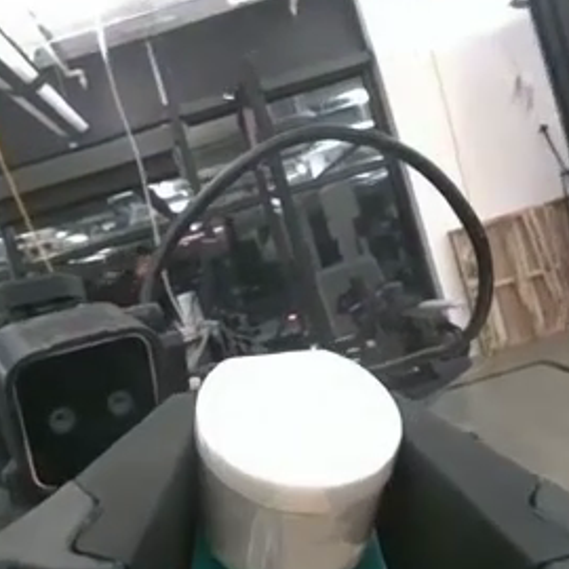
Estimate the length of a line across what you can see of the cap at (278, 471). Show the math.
Real size: about 2.3 cm
Opposite edges: (203, 471), (390, 471)
Size in the image = 390 - 203 = 187 px
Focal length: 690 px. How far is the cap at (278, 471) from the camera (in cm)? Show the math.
Distance from the camera = focal length * real size / size in the image = 690 * 2.3 / 187 = 8.5 cm
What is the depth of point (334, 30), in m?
4.461
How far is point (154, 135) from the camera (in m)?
4.422
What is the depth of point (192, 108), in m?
4.462
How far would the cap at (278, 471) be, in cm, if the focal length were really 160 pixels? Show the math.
Distance from the camera = focal length * real size / size in the image = 160 * 2.3 / 187 = 2.0 cm
